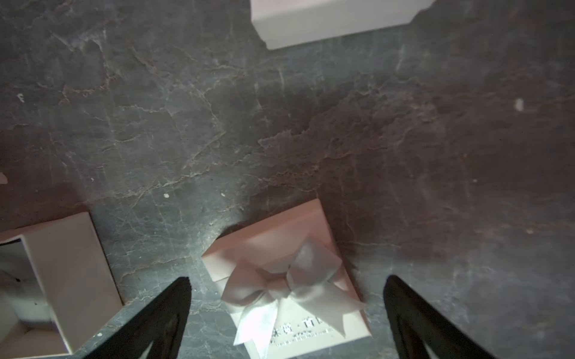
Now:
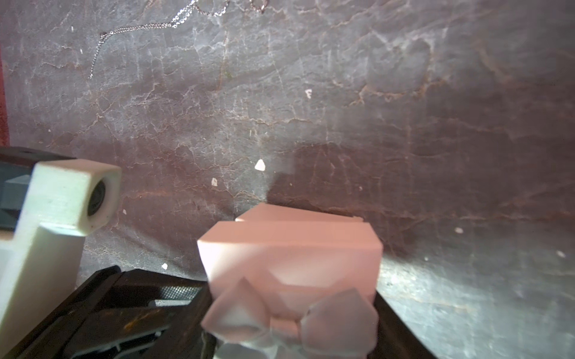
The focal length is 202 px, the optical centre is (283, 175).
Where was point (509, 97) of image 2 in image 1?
[160, 84]
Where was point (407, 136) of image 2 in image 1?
[109, 126]
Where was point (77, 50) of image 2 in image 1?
out of view
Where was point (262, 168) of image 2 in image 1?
[5, 181]
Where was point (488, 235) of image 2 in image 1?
[183, 194]
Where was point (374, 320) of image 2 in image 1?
on the gripper
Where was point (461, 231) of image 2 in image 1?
[167, 195]
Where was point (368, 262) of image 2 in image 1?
moved
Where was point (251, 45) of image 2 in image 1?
out of view
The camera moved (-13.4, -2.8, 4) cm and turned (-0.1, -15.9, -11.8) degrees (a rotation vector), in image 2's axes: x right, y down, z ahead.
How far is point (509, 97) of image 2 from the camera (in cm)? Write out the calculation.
In image 1: (160, 84)
Lens distortion: small
Without the rotation = (160, 84) rotated by (0.1, 15.9, 11.8) degrees = (245, 78)
Disparity in x = 245 − 509 = -264 px
Pixels from centre = 245 − 283 = -38 px
Depth = (focal length × move right − pixels from centre × move ahead) ÷ disparity = (202 × (-13.4) − (-38) × 4) ÷ (-264) = (-2706.8 − (-152)) ÷ (-264) = -2554.8 ÷ (-264) = 9.7 cm
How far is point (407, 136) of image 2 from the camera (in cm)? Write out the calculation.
In image 1: (109, 126)
Lens distortion: small
Without the rotation = (109, 126) rotated by (0.1, 15.9, 11.8) degrees = (200, 110)
Disparity in x = 200 − 407 = -207 px
Pixels from centre = 200 − 283 = -83 px
Depth = (focal length × move right − pixels from centre × move ahead) ÷ disparity = (202 × (-13.4) − (-83) × 4) ÷ (-207) = (-2706.8 − (-332)) ÷ (-207) = -2374.8 ÷ (-207) = 11.5 cm
